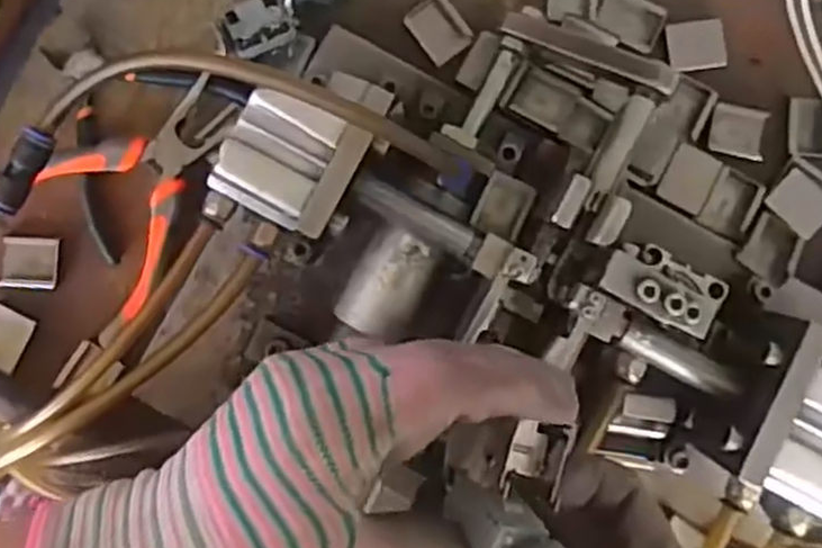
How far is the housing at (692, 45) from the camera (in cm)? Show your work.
Endpoints: (666, 50), (725, 42)
Real span ≈ 3.2 cm
Span in pixels = √((725 − 666)² + (50 − 42)²) = 60 px
Focal length ≈ 840 px
Distance = focal length × real span ÷ span in pixels = 840 × 3.2 ÷ 60 = 44.8 cm
